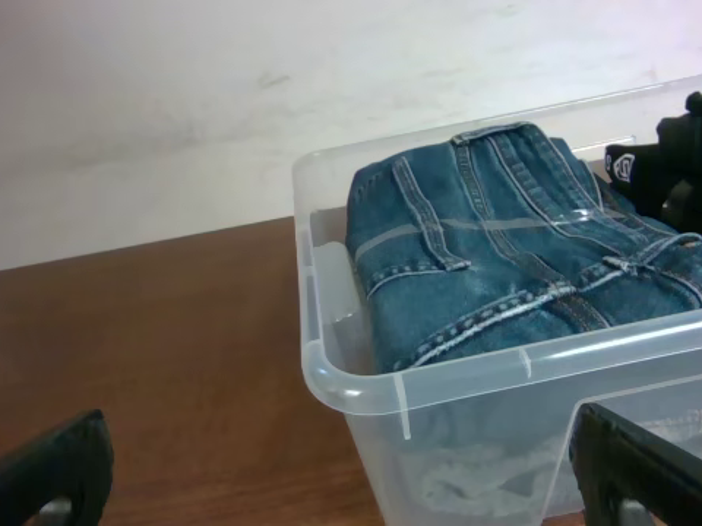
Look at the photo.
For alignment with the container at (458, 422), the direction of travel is right.
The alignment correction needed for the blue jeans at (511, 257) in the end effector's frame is 9 centimeters to the right and 4 centimeters down.
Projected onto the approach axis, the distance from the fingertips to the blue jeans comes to 16 centimeters.
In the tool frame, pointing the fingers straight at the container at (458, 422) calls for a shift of 5 centimeters to the right and 8 centimeters down.
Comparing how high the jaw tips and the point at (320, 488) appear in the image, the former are higher.
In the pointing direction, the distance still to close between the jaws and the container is 9 centimeters.
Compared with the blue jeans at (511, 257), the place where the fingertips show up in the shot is lower.
